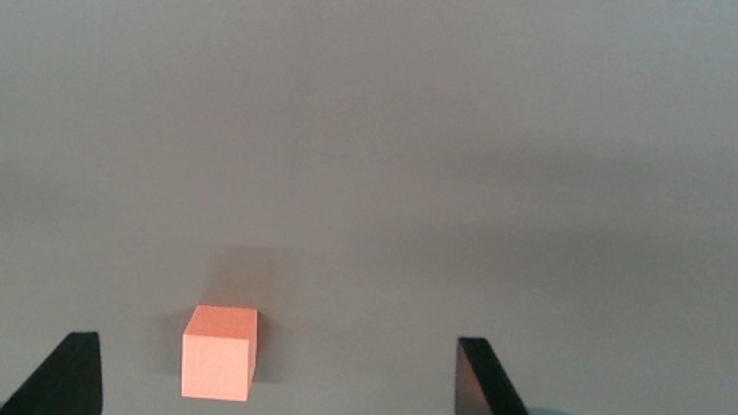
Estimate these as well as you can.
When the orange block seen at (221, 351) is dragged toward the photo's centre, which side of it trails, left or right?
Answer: left
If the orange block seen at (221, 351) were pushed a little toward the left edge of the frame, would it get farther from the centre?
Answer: yes
